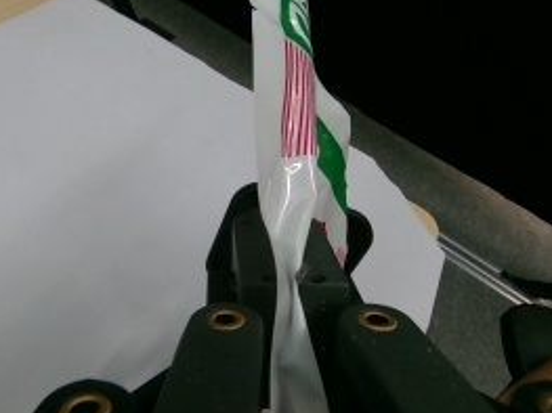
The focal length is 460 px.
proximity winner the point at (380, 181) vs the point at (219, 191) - The point at (219, 191).
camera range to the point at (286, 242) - 3.7 in.
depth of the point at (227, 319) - 2.9 in.
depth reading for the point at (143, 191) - 15.1 in.
